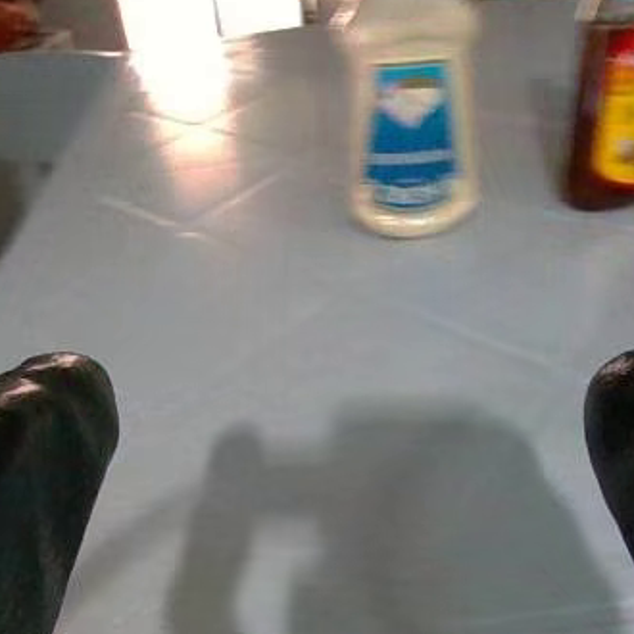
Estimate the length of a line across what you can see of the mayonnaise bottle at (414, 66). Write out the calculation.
Physical size ≈ 5.0 cm
Edge pixels: (352, 66), (469, 66)
Size in the image = 469 - 352 = 117 px
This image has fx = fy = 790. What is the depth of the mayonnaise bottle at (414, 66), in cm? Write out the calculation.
Depth = focal length * physical size / size in the image = 790 * 5.0 / 117 = 33.8 cm
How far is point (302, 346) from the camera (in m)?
0.309
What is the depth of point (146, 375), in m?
0.305
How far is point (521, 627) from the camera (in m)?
0.194
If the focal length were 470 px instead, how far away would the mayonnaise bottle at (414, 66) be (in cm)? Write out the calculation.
Depth = focal length * physical size / size in the image = 470 * 5.0 / 117 = 20.1 cm
